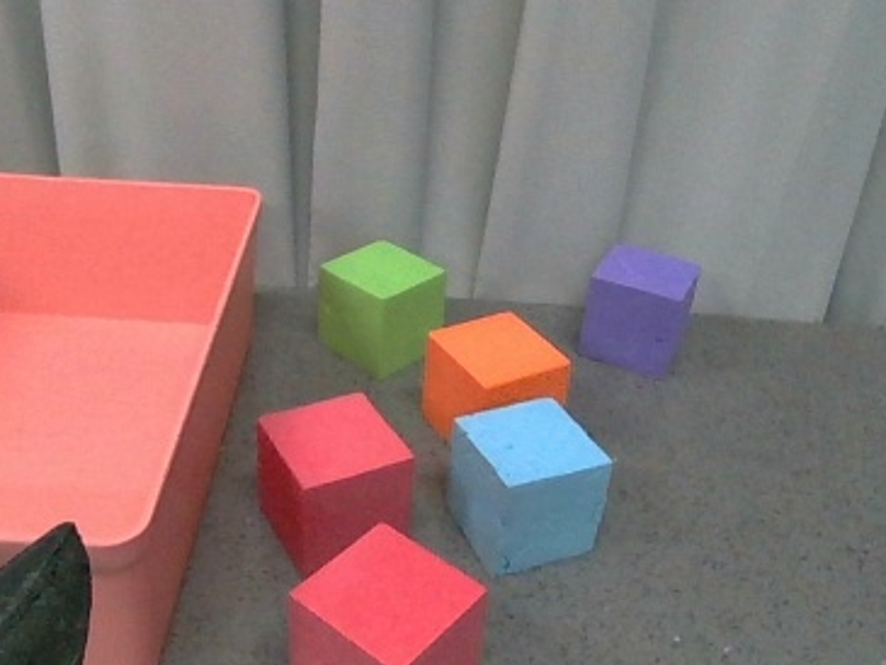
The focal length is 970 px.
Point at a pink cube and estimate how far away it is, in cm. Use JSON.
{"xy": [384, 620], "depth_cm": 38.6}
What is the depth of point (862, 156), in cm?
66.2
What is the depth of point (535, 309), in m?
0.728
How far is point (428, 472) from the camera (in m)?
0.559
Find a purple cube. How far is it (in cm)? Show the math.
Position in the image: (639, 292)
Edges: (621, 365), (653, 253)
Apparent span = √((653 - 621)² + (365 - 253)²) = 116 px
True span ≈ 7.9 cm
Depth = focal length × true span / apparent span = 970 × 7.9 / 116 = 66.1 cm
